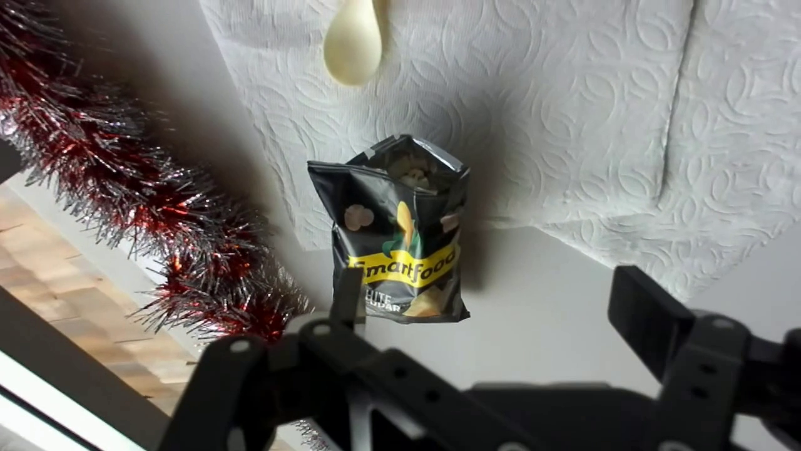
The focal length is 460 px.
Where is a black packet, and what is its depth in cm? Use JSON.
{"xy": [393, 195], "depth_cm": 27.1}
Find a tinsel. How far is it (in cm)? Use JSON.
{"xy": [79, 127], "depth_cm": 29.0}
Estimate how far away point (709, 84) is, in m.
0.291
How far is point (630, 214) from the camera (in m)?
0.347
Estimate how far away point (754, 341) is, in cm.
11.6
